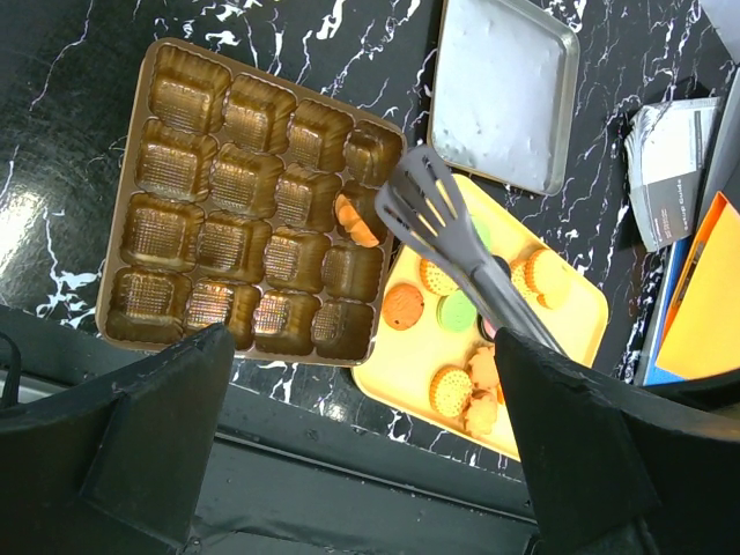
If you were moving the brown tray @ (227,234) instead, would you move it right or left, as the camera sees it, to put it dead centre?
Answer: right
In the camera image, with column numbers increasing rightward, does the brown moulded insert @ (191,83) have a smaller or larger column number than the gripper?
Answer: smaller
